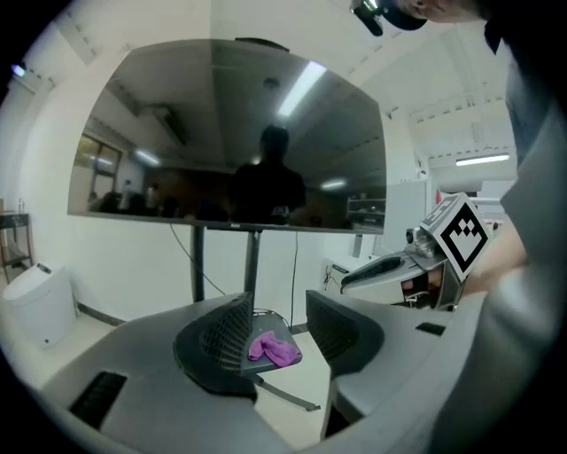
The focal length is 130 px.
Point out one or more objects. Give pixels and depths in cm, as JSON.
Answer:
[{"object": "cloth", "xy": [275, 349], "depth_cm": 36.1}]

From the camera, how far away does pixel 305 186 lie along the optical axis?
1.260 feet

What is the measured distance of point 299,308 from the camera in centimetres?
106.8

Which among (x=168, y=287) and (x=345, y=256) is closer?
(x=168, y=287)

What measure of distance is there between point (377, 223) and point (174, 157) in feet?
2.461

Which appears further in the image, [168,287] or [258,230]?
[168,287]

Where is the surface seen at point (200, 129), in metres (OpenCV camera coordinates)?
(-0.217, -0.255, 0.278)

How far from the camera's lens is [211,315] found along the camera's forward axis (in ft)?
0.184

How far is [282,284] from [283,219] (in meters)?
0.793

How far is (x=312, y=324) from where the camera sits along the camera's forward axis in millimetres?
87

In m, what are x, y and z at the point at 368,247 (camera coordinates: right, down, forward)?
(0.846, 0.219, 1.162)

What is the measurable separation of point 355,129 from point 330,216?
15.23 inches

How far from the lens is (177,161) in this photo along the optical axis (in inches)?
10.64

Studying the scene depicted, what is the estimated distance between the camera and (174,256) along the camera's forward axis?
30.03 inches

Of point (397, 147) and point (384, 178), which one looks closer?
point (384, 178)

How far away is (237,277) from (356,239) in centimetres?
99.8

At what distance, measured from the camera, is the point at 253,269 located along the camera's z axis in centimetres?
50.3

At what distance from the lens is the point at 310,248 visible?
3.386 ft
